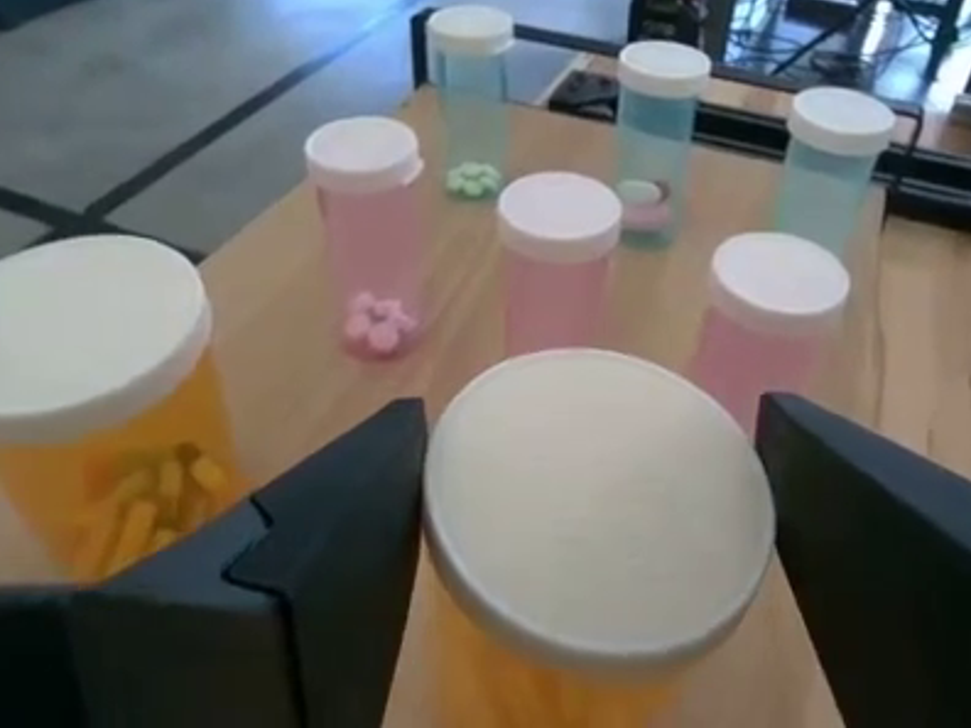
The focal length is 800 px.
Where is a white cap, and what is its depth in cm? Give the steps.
Position in the image: (582, 489)
Edge pixels: (425, 509), (771, 509)
Size in pixels = 771 - 425 = 346 px
Actual size: about 4.3 cm
Depth = focal length * actual size / size in pixels = 800 * 4.3 / 346 = 9.9 cm
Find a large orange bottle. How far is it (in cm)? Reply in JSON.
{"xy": [89, 415], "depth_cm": 11.8}
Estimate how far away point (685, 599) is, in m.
0.090
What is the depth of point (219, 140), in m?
2.187
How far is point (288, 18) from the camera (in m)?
2.858
